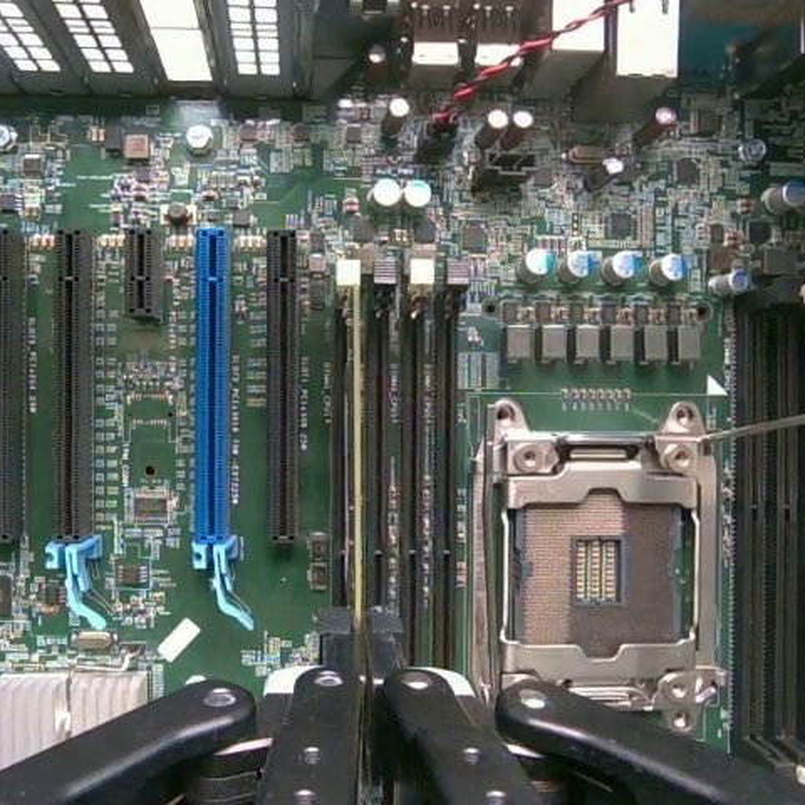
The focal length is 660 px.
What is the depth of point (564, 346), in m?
0.196
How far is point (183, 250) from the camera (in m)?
0.198
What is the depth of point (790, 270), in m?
0.201
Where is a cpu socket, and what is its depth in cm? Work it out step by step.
Position in the image: (597, 524)
Endpoints: (482, 564), (715, 567)
Size in the image = sqrt((715 - 482)^2 + (567 - 564)^2) = 233 px
Physical size ≈ 7.3 cm
Distance from the camera = focal length * physical size / size in the image = 660 * 7.3 / 233 = 20.7 cm
